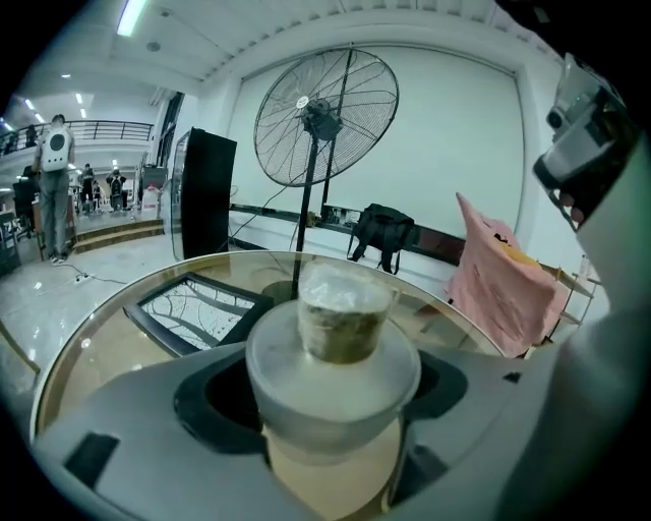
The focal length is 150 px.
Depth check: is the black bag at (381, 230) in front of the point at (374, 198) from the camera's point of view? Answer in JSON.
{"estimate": true}
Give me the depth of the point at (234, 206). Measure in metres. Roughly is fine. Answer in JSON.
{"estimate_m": 2.04}
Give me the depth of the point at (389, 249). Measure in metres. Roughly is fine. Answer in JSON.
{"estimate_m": 1.09}
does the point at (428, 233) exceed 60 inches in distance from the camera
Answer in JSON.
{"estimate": false}
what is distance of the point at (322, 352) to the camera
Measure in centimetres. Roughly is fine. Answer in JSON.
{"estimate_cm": 7}
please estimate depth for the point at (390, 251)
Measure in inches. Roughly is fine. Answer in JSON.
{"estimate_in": 43}
